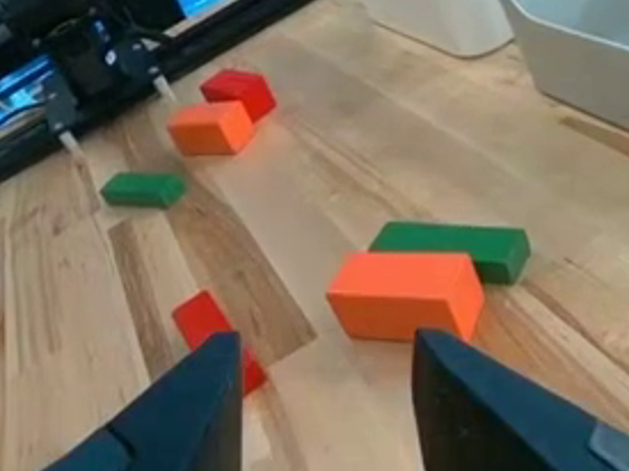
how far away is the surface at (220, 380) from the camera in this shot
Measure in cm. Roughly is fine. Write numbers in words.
Nine centimetres
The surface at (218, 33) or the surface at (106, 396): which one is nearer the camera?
The surface at (106, 396)
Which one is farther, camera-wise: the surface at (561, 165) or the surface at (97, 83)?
The surface at (97, 83)
